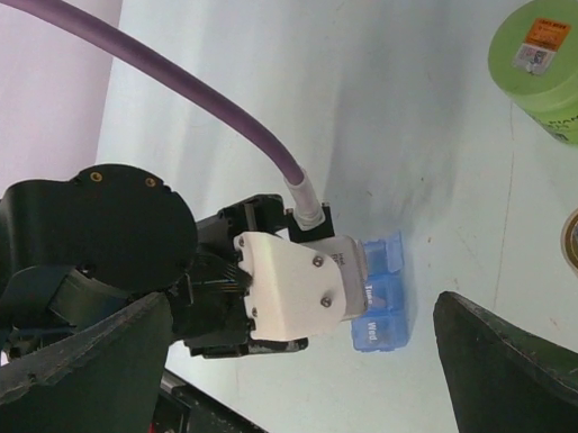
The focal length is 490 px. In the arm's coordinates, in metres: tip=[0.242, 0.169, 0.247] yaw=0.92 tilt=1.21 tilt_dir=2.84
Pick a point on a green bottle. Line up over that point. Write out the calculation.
Green bottle: at (557, 73)
Spot straight below the gripper: (542, 319)
Gap right in the picture ≈ 0.049 m
Gap up in the picture ≈ 0.110 m
Picture right, in the arm's axes = (cos(yaw), sin(yaw)) = (cos(0.92), sin(0.92)) = (0.606, 0.796)
Picture up, in the arm's axes = (-sin(yaw), cos(yaw)) = (-0.796, 0.606)
Move = gap right × picture right + gap up × picture up = 0.049 × (0.606, 0.796) + 0.110 × (-0.796, 0.606) = (-0.058, 0.106) m
New position = tip + move = (0.242, 0.169) + (-0.058, 0.106) = (0.184, 0.275) m
Length of the move = √((-0.058)² + 0.106²) = 0.121 m
Lined up before the move (within 0.02 m)? 0.121 ≥ 0.02, so no
